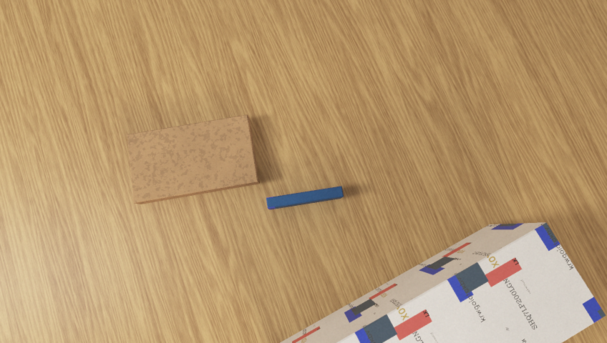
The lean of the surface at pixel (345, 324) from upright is 0 deg.
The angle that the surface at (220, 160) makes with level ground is 0 deg.
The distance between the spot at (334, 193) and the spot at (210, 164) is 10.9 centimeters.
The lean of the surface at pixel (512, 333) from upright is 90 deg.
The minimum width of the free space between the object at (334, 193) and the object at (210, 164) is 1.6 centimeters.
